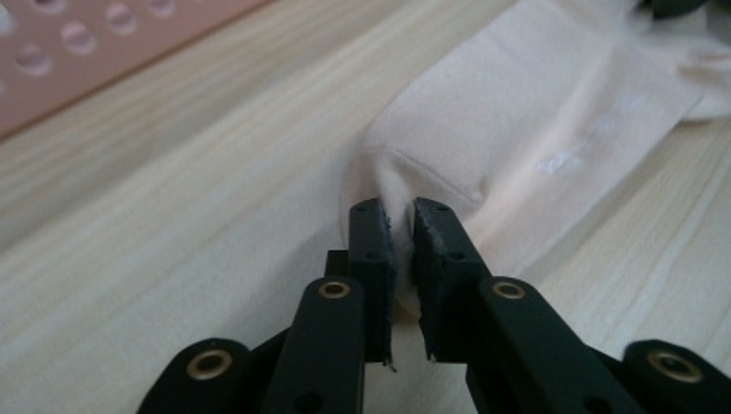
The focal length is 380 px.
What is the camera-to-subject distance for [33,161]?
12.9 cm

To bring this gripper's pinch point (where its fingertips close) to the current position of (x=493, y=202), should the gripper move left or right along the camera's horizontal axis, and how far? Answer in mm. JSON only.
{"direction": "right", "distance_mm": 28}

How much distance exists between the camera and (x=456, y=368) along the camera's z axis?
0.109 meters

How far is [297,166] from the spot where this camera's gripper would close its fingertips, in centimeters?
4.6

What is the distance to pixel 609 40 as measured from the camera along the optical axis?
16.2 cm

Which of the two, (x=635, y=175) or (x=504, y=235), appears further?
(x=635, y=175)

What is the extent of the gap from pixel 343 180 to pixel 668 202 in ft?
0.394

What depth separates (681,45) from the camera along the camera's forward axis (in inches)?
6.44

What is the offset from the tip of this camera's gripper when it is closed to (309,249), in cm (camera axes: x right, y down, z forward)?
(-2.8, 0.6, 0.8)

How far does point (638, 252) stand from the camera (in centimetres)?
12.8

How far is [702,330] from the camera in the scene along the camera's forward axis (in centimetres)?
11.8

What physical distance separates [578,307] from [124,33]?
0.593ft

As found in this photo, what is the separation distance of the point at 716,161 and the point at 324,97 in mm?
156

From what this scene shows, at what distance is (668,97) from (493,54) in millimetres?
69

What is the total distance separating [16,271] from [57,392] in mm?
40

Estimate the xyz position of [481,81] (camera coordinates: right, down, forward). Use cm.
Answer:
(4.3, -4.6, 13.8)

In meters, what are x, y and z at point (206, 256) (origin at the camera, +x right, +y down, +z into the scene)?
(-0.051, 0.016, 0.119)

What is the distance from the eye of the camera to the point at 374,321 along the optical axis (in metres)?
0.078

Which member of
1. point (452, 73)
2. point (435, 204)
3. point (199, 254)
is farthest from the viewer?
point (452, 73)

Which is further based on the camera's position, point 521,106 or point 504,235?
point 521,106

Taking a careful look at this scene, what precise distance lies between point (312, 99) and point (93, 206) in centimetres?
8.5

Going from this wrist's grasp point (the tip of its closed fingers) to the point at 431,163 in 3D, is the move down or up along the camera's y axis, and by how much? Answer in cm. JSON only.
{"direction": "up", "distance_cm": 2.0}

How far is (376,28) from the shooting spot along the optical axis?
0.167 m

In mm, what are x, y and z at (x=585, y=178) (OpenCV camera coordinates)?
(71, -9, 120)

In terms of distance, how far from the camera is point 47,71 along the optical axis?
124 millimetres

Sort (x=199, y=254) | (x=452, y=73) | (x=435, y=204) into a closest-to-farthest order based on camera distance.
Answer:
(x=435, y=204) → (x=199, y=254) → (x=452, y=73)

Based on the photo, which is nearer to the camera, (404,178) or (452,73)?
(404,178)
